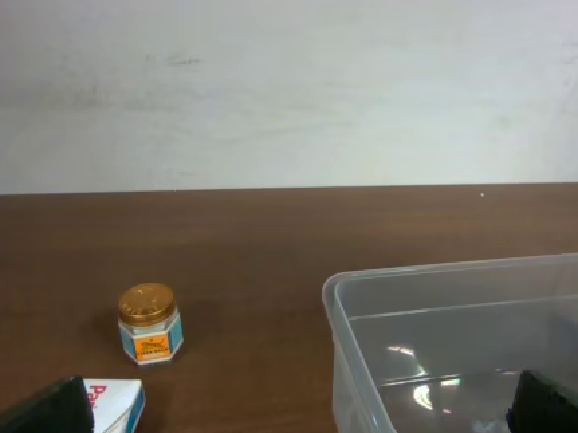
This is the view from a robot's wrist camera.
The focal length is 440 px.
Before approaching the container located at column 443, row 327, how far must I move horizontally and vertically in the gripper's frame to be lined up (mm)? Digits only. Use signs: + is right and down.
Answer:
93, 111
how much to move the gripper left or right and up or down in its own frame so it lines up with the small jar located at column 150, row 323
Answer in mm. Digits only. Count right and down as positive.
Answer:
-109, 114
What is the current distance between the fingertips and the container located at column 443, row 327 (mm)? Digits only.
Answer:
223
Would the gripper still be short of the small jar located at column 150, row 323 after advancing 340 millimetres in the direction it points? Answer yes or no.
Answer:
no
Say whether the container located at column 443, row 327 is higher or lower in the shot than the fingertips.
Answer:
higher
